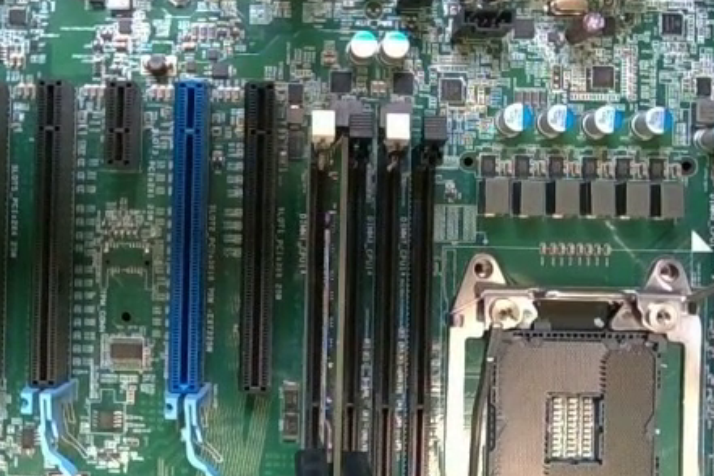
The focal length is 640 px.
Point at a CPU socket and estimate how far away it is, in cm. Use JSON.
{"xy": [573, 418], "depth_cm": 19.1}
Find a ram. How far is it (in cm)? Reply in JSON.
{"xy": [340, 321], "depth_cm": 18.9}
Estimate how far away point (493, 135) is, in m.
0.194
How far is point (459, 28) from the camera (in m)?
0.188
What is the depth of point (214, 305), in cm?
19.4
